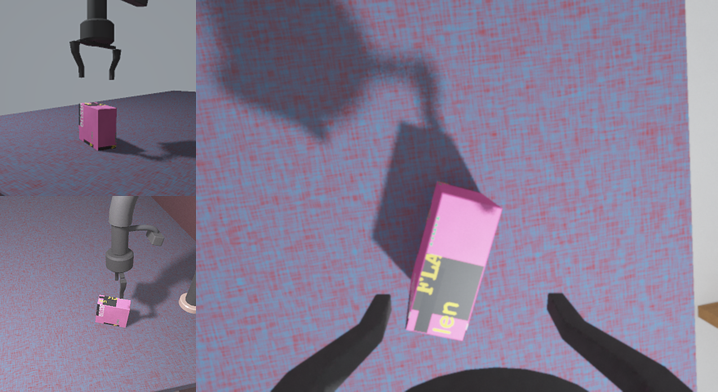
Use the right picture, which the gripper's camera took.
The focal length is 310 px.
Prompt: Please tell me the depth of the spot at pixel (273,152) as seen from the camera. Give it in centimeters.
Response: 26.8 cm.

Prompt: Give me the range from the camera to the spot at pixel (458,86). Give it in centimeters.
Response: 27.6 cm.

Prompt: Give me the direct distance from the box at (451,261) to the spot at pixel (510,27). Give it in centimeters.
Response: 21.0 cm.

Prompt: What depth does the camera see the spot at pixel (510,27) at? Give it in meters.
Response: 0.274 m.

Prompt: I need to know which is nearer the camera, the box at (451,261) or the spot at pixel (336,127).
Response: The box at (451,261).

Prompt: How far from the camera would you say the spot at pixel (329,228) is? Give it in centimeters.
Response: 28.2 cm.

